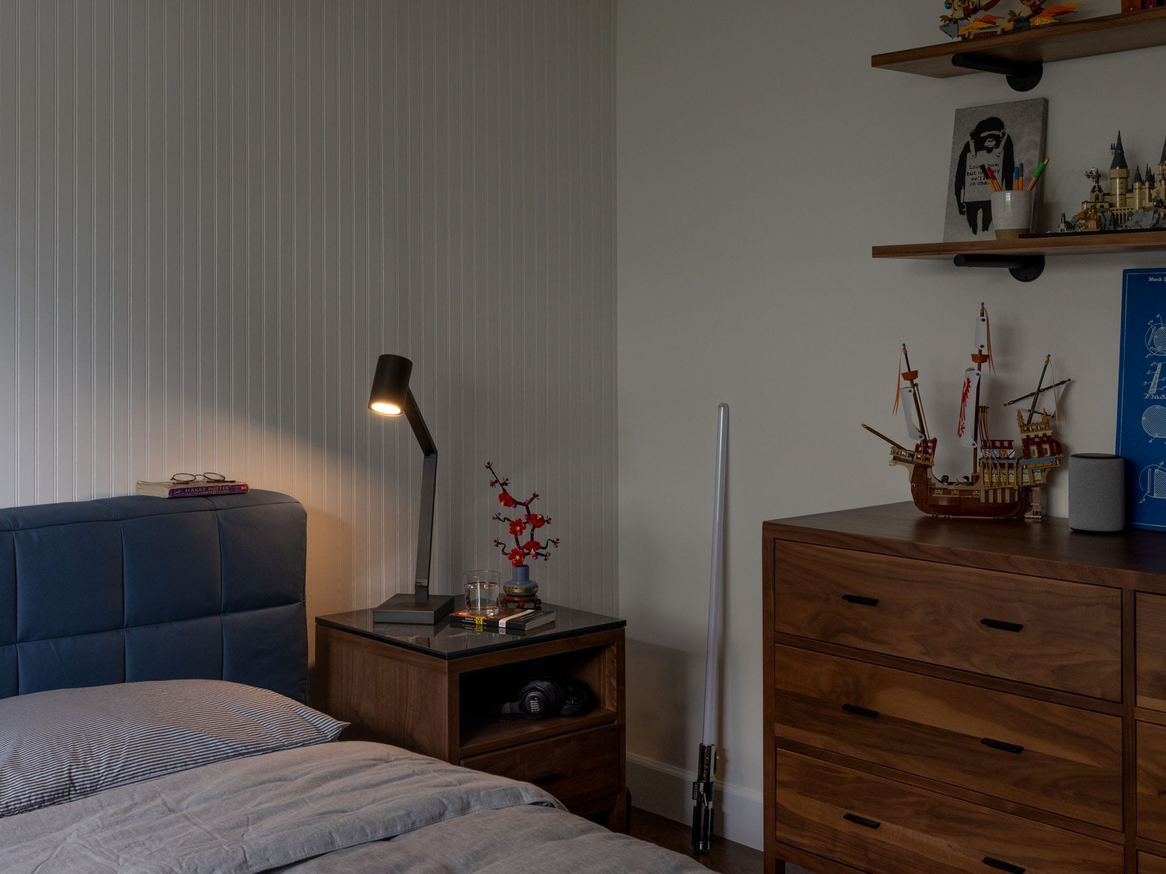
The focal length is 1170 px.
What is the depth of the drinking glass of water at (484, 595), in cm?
293.2
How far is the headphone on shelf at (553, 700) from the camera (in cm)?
282.2
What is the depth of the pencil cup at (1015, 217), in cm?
255.7
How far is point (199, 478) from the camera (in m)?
2.768
